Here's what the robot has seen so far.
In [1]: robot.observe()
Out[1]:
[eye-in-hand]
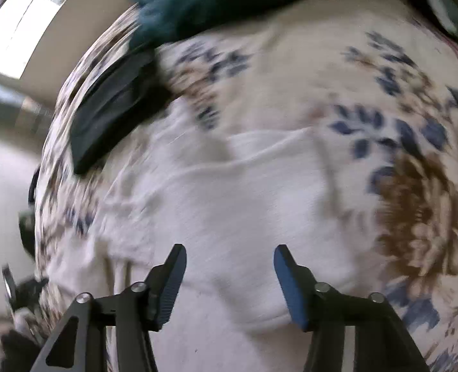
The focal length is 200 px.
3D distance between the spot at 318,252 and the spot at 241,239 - 8.7 centimeters.
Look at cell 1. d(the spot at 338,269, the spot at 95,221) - 45.1 centimeters.
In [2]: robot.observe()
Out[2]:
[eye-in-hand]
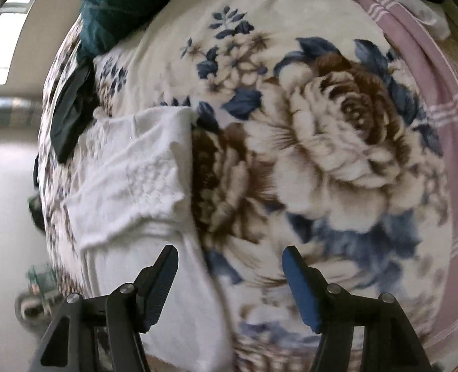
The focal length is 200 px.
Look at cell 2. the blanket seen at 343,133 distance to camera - 17.0 centimeters.
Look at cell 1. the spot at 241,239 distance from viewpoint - 21.8 centimeters.
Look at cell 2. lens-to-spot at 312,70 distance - 17.8 centimeters.
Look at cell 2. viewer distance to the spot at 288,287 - 19.8 centimeters.
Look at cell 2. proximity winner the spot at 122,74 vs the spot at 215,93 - The spot at 215,93.
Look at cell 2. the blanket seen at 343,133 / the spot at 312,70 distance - 7.9 centimeters.
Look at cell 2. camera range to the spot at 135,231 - 31.0 centimeters.
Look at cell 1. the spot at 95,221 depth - 36.0 centimeters.
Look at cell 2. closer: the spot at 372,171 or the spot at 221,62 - The spot at 372,171.
